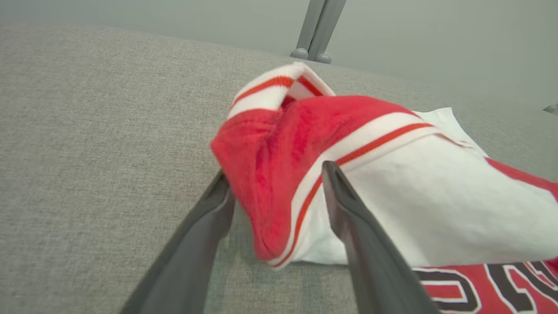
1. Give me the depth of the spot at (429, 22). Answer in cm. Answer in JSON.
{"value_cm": 55}
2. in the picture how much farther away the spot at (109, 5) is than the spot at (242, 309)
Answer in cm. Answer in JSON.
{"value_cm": 33}
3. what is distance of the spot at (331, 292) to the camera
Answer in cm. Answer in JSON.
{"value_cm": 13}
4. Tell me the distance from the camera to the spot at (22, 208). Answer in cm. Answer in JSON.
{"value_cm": 11}
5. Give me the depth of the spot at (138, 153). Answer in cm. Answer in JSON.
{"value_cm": 15}
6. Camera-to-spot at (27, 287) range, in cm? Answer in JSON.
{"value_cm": 10}
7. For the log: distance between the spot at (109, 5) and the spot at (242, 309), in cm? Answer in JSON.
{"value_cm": 60}
